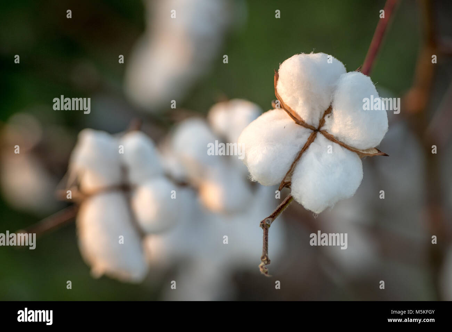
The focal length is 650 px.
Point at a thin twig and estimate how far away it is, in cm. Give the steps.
Position in the image: (265, 229)
Edges: (260, 271), (288, 195)
Size in pixels = sqrt((288 - 260)**2 + (271 - 195)**2) = 81 px
True size ~ 3.4 cm
Distance from the camera = focal length * true size / size in pixels = 650 * 3.4 / 81 = 27.3 cm
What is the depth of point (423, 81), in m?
0.405
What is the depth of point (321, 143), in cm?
28.9
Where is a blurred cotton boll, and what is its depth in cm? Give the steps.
Position in the image: (120, 201)
Edges: (115, 137), (126, 281)
Size in pixels = sqrt((126 - 115)**2 + (281 - 137)**2) = 144 px
True size ~ 8.4 cm
Distance from the camera = focal length * true size / size in pixels = 650 * 8.4 / 144 = 37.9 cm
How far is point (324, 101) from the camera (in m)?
0.290
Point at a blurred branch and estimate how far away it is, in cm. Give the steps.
Position in the image: (53, 221)
Edges: (16, 232), (78, 210)
Size in pixels = sqrt((78 - 16)**2 + (232 - 210)**2) = 66 px
True size ~ 3.8 cm
Distance from the camera = focal length * true size / size in pixels = 650 * 3.8 / 66 = 37.4 cm
